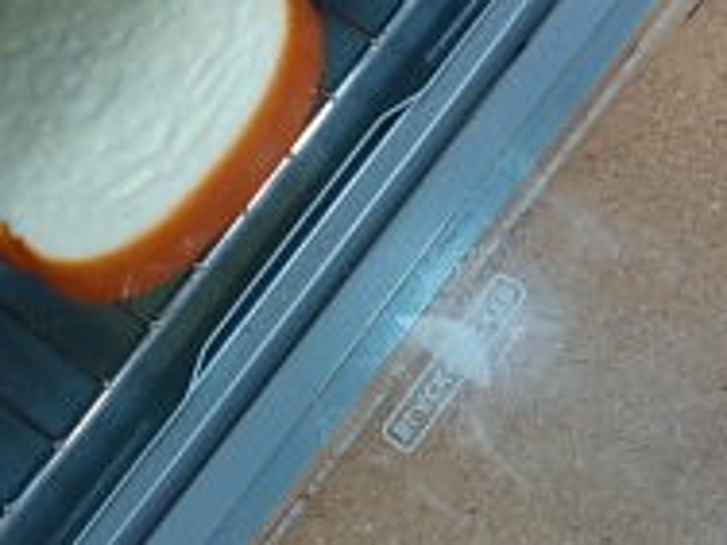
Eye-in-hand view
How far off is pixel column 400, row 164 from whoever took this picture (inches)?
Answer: about 13.4 in
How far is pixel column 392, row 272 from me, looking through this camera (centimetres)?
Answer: about 34.7 cm
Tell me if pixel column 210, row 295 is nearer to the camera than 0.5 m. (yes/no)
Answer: yes
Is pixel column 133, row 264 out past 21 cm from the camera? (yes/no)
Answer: yes
